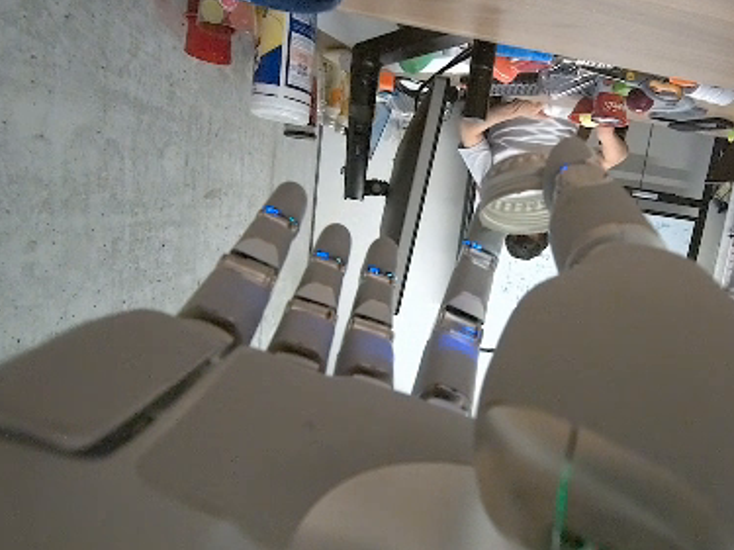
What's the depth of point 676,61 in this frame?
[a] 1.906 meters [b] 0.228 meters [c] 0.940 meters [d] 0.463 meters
[d]
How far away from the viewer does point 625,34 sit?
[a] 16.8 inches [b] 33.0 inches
[a]
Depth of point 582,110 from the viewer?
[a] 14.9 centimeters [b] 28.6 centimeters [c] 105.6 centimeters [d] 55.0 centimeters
[c]
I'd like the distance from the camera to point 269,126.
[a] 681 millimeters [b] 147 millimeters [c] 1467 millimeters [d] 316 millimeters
[c]
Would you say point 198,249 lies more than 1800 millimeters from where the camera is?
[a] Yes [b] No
[b]
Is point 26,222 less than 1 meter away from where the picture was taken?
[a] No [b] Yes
[b]
